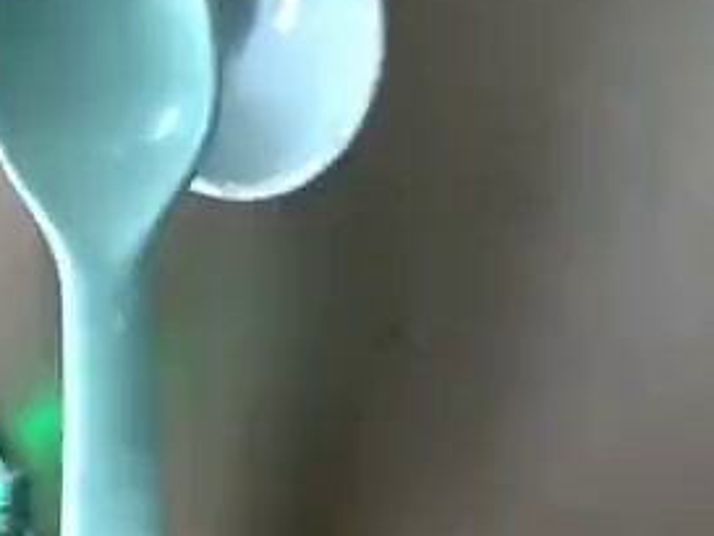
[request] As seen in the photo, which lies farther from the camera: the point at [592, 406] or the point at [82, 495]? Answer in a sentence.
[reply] It would be the point at [592, 406].
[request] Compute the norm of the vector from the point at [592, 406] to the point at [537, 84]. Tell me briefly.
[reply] 13.0 cm or so.
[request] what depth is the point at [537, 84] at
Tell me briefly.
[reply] Looks like 37.7 cm.
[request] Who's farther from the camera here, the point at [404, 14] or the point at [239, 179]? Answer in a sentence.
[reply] It would be the point at [404, 14].
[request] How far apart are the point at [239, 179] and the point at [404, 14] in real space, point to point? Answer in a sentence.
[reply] It's about 19.2 cm.
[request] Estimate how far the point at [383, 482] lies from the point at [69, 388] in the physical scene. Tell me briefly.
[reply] Estimated: 39.2 cm.
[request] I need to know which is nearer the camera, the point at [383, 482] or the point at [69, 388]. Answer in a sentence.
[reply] The closer one is the point at [69, 388].
